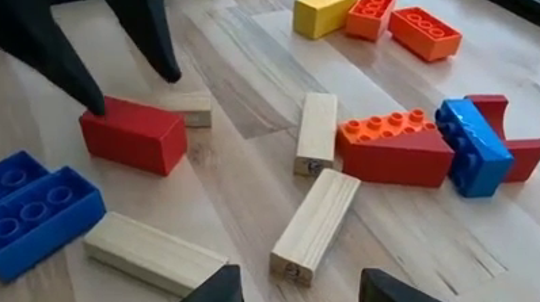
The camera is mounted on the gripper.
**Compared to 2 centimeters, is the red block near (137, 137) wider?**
Yes.

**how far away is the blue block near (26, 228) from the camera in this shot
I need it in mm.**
Depth: 234 millimeters.

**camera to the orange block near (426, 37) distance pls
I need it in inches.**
I'd say 15.3 inches.

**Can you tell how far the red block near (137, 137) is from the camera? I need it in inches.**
Around 10.6 inches.

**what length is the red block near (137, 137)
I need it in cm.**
Approximately 6.7 centimeters.

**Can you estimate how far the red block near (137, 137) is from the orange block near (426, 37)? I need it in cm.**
Close to 27.4 centimeters.

